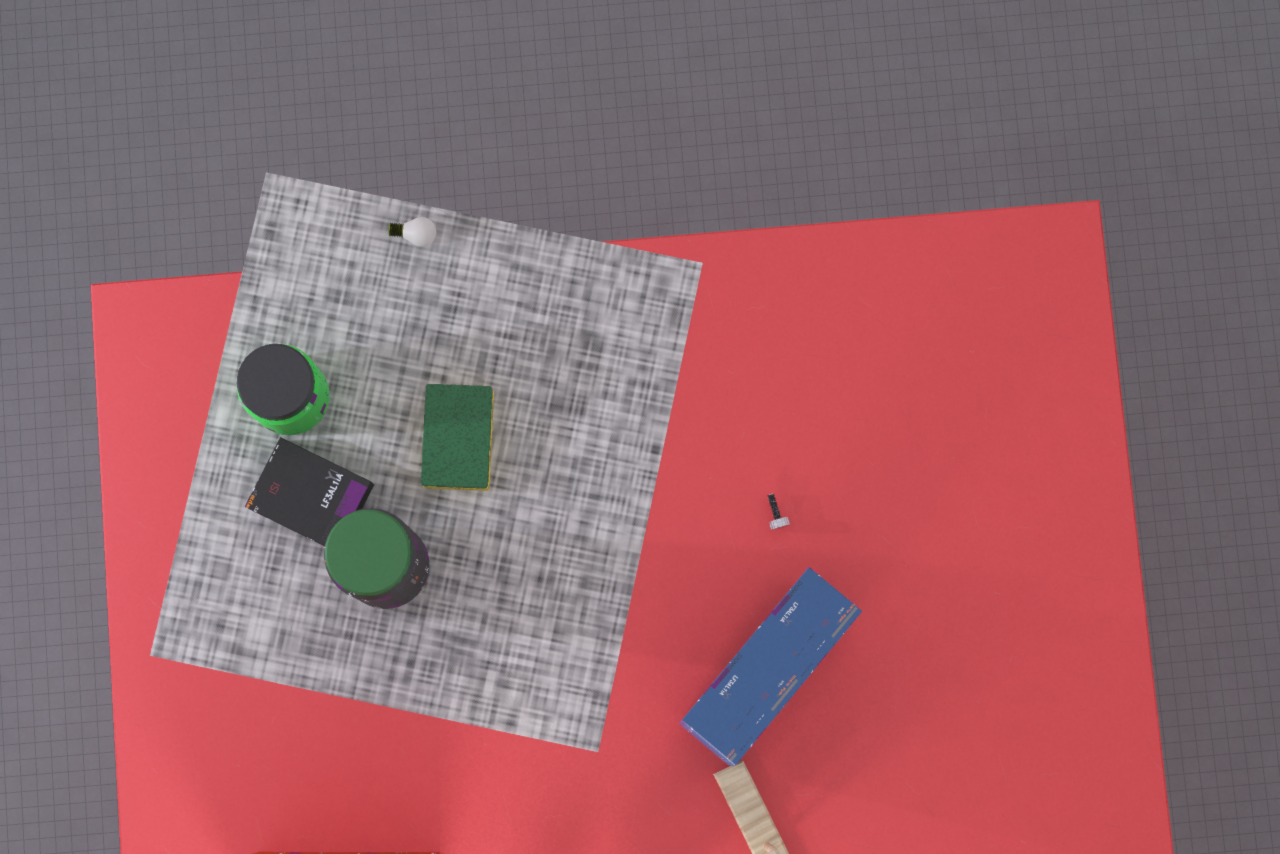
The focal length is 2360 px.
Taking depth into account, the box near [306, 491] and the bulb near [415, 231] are twenty-seven centimetres apart.
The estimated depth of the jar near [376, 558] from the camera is two hundred six centimetres.
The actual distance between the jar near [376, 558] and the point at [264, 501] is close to eighteen centimetres.
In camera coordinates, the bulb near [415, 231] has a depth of two hundred twenty-three centimetres.
